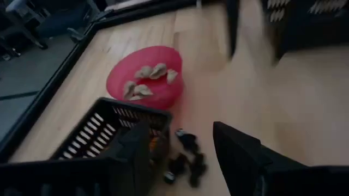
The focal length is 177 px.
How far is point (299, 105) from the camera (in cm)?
20.0
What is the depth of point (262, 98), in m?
0.220
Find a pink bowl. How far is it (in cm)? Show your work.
Pixel: (117, 81)
Endpoints: (113, 66), (183, 82)
Size in pixels = sqrt((183 - 113)**2 + (82 - 66)**2) = 72 px
Physical size ~ 11.2 cm
Distance = focal length * physical size / size in pixels = 177 * 11.2 / 72 = 27.5 cm
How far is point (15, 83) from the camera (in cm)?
230.1
